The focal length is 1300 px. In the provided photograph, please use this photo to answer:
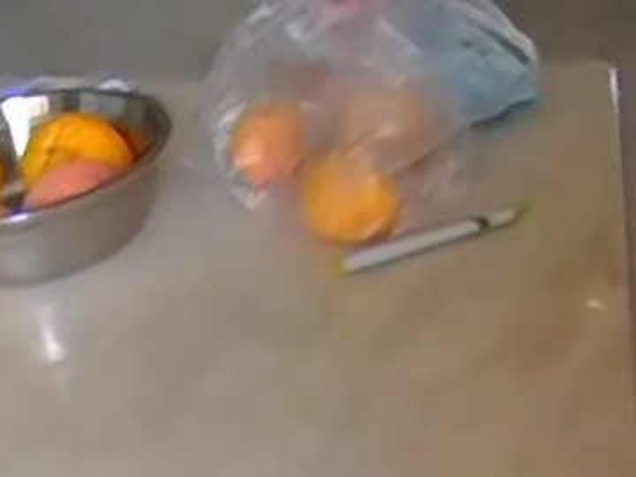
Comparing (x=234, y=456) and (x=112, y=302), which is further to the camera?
(x=112, y=302)

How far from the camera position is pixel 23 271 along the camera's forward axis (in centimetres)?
88.1

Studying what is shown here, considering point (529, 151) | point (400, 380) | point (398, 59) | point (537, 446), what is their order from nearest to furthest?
point (537, 446)
point (400, 380)
point (398, 59)
point (529, 151)

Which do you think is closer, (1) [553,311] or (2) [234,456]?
(2) [234,456]

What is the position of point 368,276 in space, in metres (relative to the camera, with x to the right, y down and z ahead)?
(0.032, 0.024, 0.836)

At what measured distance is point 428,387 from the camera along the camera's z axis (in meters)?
0.737

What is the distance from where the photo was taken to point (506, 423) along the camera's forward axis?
69.1cm

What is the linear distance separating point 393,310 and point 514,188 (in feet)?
0.520

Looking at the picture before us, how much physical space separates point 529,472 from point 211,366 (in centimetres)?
20.4

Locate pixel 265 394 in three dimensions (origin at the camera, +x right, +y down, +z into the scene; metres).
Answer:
(-0.029, 0.088, 0.735)

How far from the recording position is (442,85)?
0.880 meters

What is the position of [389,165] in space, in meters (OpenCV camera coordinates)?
(0.048, -0.049, 0.871)

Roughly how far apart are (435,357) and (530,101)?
0.297 meters

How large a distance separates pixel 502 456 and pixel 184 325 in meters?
0.307

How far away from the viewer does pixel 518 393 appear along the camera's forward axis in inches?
28.12

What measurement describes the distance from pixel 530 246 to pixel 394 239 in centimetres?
9.1

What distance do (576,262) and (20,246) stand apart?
0.364 meters

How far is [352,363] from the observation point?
76.5 cm

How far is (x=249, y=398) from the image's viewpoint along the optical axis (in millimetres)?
729

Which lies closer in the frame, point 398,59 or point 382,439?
point 382,439

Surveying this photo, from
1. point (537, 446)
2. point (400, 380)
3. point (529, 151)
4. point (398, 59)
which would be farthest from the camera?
point (529, 151)

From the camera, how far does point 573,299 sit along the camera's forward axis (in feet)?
2.540

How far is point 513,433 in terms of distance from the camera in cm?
68.3
